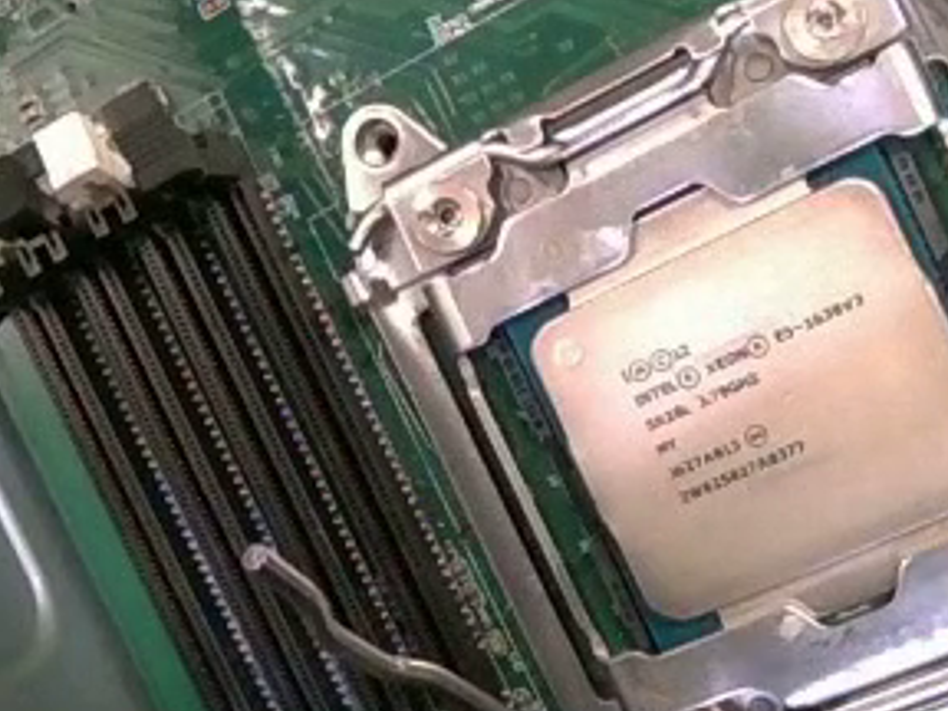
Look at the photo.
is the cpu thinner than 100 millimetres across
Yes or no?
yes
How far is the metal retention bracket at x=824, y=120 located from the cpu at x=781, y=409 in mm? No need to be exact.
31 millimetres
